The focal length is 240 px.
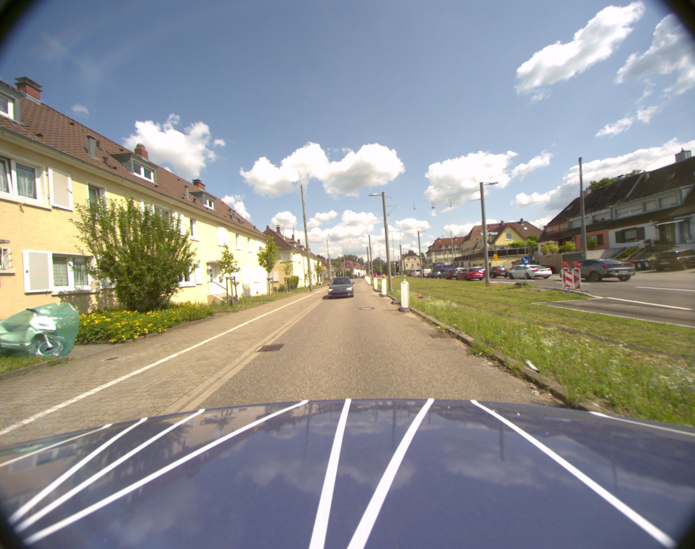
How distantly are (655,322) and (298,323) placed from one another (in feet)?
34.0

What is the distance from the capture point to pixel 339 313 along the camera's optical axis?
10616mm

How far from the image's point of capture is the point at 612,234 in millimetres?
28666

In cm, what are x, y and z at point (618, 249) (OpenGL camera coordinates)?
(2900, 300, -2620)

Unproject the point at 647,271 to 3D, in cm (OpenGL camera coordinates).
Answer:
(2566, 53, -2094)

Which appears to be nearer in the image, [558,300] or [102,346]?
[102,346]

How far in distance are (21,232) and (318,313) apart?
9.95 metres

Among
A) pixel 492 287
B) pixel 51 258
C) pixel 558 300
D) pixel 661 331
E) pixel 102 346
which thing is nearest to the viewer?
pixel 661 331

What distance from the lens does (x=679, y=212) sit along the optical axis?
73.4 ft

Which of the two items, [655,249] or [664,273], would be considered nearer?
[664,273]

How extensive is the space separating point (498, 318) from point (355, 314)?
5196 millimetres

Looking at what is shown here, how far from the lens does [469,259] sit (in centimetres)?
5474

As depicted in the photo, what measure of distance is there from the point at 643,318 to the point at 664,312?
143 centimetres

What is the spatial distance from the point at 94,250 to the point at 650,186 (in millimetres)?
46956

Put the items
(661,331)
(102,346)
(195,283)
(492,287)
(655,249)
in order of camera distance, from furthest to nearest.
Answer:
(655,249) → (492,287) → (195,283) → (102,346) → (661,331)

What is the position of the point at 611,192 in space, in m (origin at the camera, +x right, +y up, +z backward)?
(34.00, 10.95, -31.58)

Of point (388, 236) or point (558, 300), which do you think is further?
point (388, 236)

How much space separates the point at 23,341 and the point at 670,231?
42436mm

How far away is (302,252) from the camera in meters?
43.2

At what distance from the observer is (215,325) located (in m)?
9.46

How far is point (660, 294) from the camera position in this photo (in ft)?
33.5

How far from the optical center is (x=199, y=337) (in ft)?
24.6

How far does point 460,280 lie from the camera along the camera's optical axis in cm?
2843
